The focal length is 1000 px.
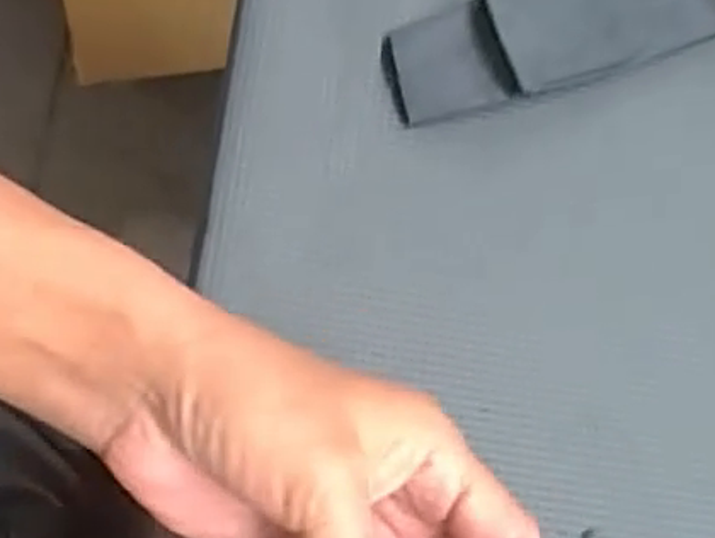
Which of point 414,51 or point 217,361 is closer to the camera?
point 217,361

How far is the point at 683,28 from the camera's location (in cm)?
37.3

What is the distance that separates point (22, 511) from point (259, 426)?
7.32 inches

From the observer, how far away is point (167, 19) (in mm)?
1011

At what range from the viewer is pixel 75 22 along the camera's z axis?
3.339 ft

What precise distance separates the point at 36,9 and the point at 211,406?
0.89 meters

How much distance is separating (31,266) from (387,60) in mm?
170

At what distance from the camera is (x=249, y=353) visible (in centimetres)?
24.7

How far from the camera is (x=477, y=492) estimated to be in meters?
0.26

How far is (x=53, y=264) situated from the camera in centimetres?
25.4

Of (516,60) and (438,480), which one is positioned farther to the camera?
(516,60)

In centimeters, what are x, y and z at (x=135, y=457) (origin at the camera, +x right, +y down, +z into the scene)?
(-5.6, 4.8, 25.7)

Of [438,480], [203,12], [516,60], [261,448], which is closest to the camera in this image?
[261,448]

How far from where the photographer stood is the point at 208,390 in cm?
24.3

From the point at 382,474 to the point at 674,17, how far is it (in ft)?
0.72

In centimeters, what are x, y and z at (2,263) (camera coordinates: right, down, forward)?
(-8.8, -0.2, 25.1)

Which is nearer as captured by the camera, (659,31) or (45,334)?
(45,334)

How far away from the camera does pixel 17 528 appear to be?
0.37 meters

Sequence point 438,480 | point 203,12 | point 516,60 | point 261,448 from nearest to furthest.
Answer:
point 261,448, point 438,480, point 516,60, point 203,12

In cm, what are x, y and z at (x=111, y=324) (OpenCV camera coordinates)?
(-6.1, 1.4, 25.2)

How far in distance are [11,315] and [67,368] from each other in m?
0.02

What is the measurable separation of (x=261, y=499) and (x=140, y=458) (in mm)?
38

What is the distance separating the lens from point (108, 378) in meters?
0.25
